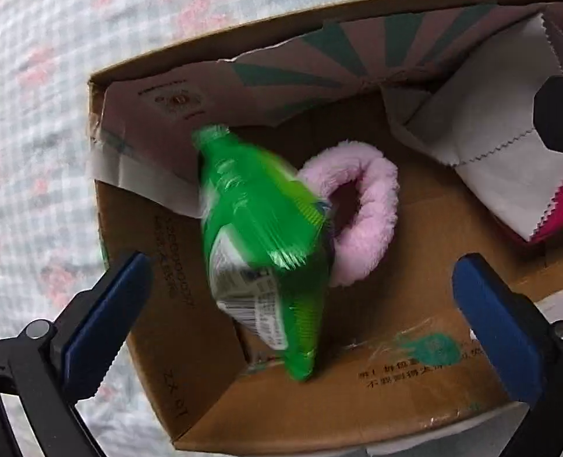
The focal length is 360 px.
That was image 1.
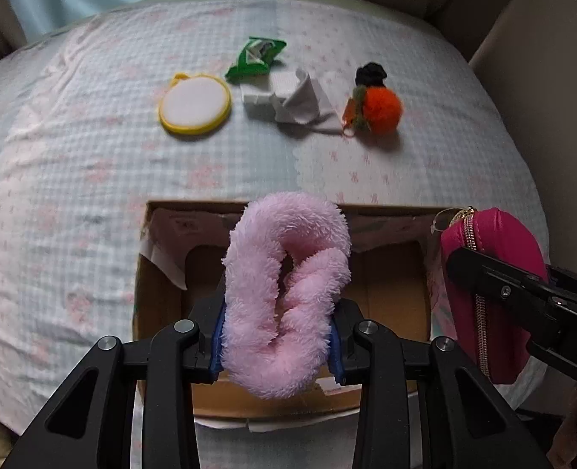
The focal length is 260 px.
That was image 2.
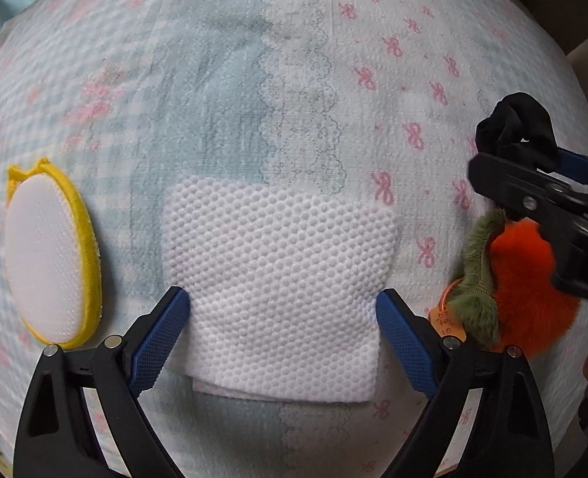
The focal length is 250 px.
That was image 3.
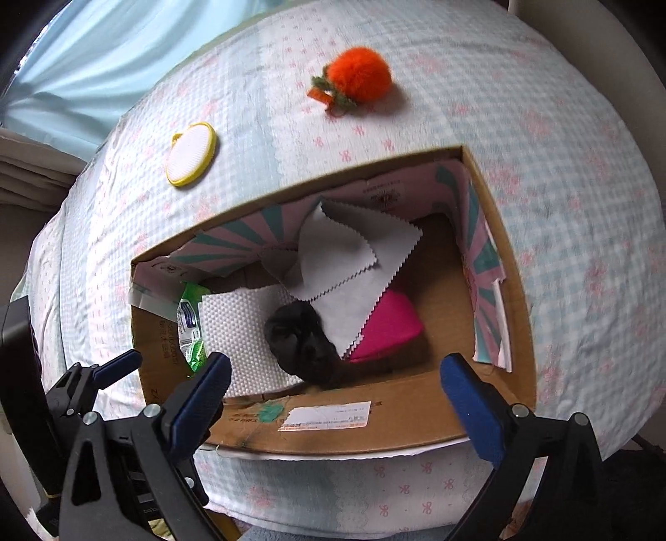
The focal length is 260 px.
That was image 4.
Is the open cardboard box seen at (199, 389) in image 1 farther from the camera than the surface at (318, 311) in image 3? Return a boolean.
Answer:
true
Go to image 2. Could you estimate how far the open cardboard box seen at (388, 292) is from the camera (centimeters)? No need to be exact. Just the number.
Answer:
30
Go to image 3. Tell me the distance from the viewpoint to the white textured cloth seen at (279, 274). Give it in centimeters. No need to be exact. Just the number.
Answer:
11
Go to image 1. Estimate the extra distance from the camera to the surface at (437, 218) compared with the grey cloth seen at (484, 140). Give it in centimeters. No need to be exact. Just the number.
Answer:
4
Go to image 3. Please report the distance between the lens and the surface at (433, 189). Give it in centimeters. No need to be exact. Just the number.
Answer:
11
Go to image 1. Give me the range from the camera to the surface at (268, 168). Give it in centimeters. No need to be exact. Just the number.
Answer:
15
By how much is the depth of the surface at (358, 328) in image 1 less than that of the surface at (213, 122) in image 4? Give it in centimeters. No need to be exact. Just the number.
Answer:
10
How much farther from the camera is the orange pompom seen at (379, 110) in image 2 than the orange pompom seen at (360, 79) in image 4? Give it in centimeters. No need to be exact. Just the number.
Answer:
11
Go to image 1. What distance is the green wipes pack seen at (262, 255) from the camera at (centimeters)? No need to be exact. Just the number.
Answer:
14
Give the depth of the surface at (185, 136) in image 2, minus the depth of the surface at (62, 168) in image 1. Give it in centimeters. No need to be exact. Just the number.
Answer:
8
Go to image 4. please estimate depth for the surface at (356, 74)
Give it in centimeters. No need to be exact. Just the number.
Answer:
20
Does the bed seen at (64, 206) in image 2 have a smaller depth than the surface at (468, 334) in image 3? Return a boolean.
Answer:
false
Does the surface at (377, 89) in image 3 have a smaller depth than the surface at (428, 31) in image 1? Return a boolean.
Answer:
true
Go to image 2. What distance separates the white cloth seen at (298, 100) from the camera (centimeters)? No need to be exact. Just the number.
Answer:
32
